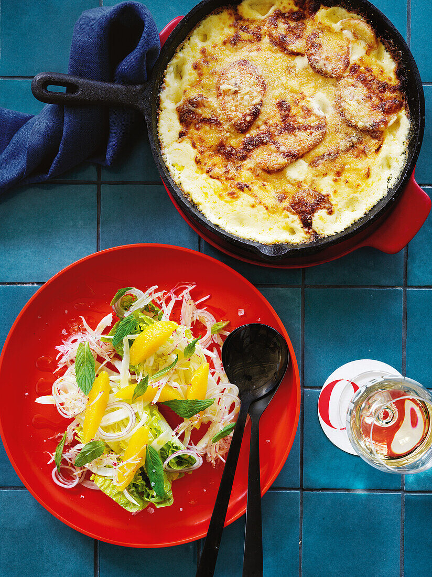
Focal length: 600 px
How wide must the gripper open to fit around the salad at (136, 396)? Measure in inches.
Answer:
7.2 inches.
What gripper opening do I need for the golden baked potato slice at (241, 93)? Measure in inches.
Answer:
1.8 inches.
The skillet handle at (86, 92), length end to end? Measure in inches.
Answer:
4.2 inches.
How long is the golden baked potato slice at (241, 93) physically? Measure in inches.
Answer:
2.6 inches.
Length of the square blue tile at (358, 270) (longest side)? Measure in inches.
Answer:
4.1 inches.
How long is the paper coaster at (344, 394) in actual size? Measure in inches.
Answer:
3.5 inches.
